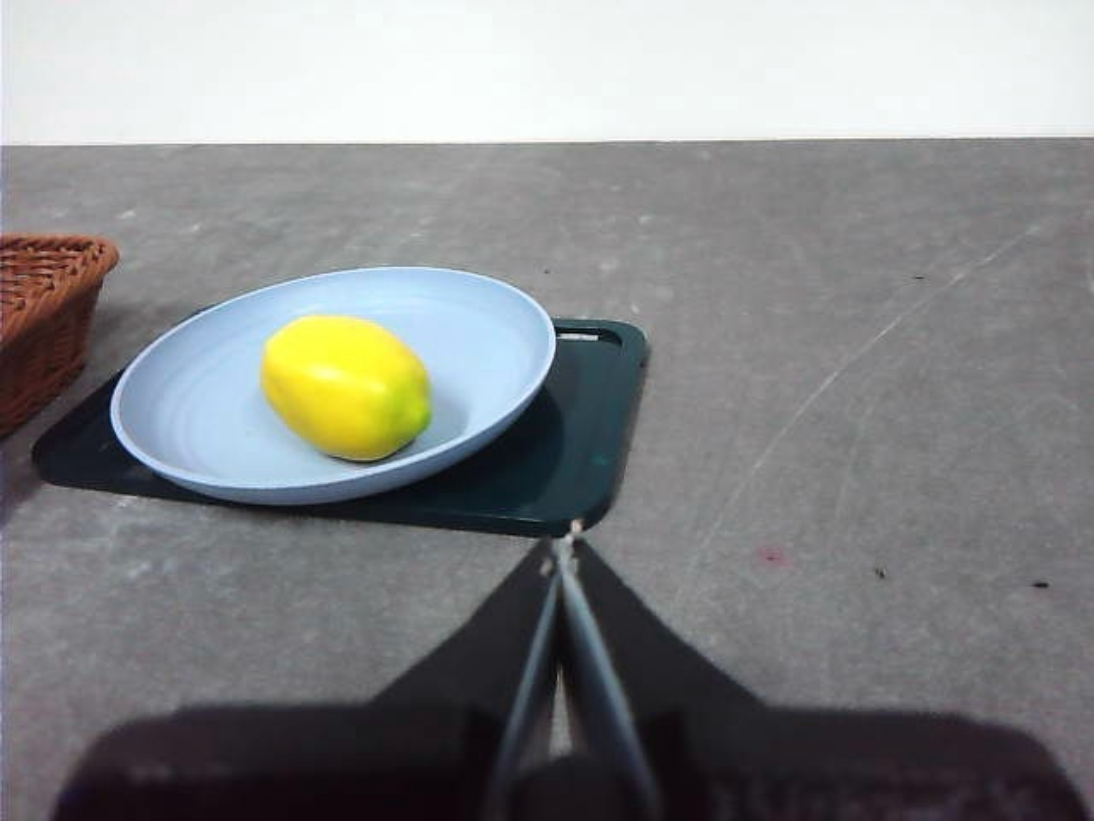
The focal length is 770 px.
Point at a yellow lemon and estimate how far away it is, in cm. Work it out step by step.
Location: (346, 385)
Endpoints: (287, 326), (405, 444)
Apparent size = √((405 - 287)² + (444 - 326)²) = 167 px
Physical size ≈ 7.3 cm
Depth = focal length × physical size / apparent size = 770 × 7.3 / 167 = 33.7 cm
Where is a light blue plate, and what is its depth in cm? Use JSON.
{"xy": [486, 342], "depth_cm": 39.7}
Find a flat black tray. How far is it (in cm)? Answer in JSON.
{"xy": [575, 454], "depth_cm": 33.3}
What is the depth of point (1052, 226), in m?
0.511
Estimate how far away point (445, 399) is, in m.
0.369
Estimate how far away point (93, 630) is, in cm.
27.4
